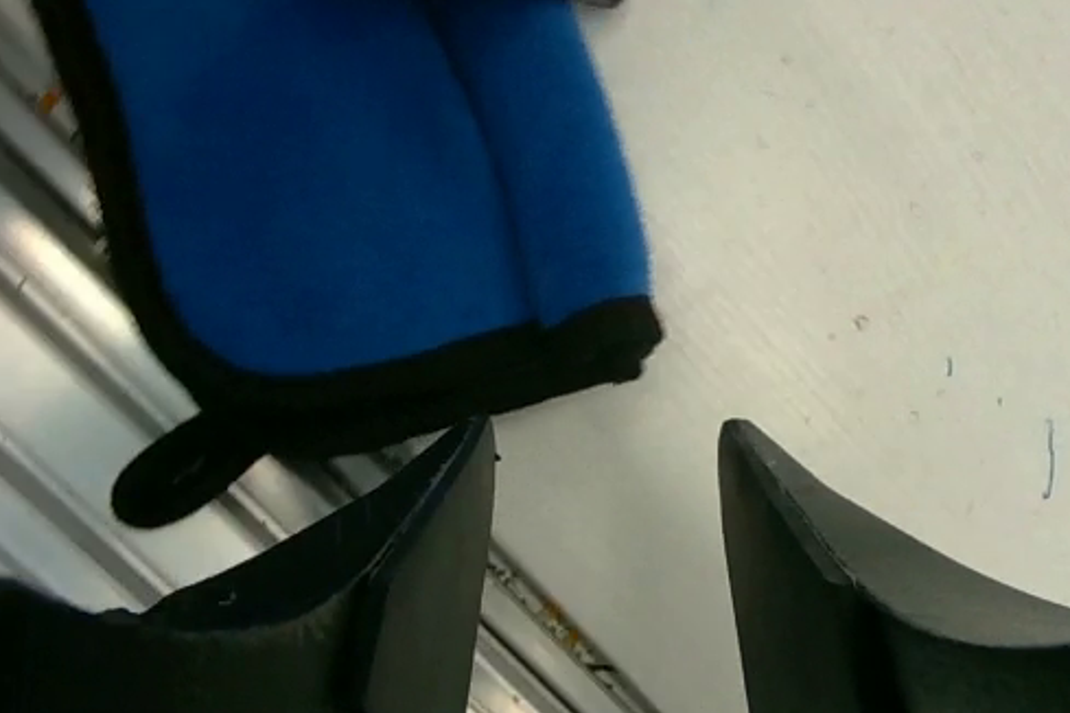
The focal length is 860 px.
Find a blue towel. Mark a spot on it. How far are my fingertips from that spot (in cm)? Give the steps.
Where the fingertips would meet: at (604, 441), depth ~ 14.9 cm
Blue towel: at (373, 226), depth ~ 19.7 cm
Forward = object depth - fingertip depth = 19.7 - 14.9 = 4.8 cm
Right of the fingertips ~ -5.3 cm
Down from the fingertips ~ -4.3 cm
Straight-line distance = sqrt(forward**2 + right**2 + down**2) = sqrt(4.8**2 + (-5.3)**2 + (-4.3)**2) = 8.3 cm
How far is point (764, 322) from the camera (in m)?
0.237
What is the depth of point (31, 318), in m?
0.201
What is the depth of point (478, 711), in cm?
22.7
